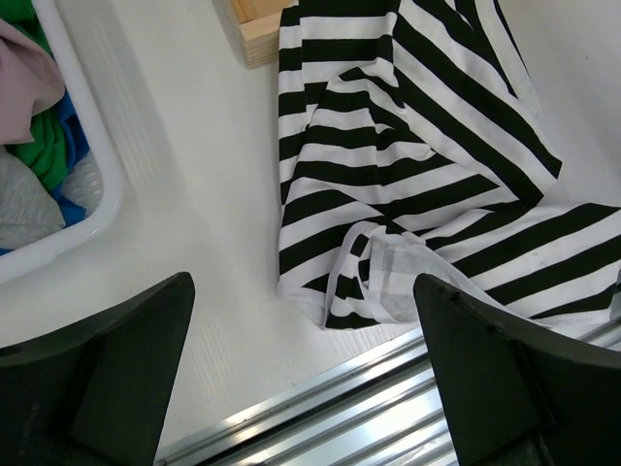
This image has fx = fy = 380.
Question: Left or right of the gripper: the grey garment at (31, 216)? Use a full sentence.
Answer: To center on the grey garment at (31, 216), the arm must translate left.

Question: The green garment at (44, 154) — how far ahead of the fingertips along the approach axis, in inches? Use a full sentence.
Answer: The approach-axis offset between the TCP and the green garment at (44, 154) is 6 in.

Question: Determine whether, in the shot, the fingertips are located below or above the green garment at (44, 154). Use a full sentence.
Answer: In the shot, the fingertips are below the green garment at (44, 154).

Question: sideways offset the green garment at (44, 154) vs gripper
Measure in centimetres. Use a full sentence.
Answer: I need to move sideways to line up with the green garment at (44, 154), and the move is 22 cm left.

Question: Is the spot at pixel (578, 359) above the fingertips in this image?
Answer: No.

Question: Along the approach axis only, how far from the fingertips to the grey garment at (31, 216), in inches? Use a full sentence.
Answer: In the gripper's forward direction, the gap from the tips to the grey garment at (31, 216) measures 5 in.

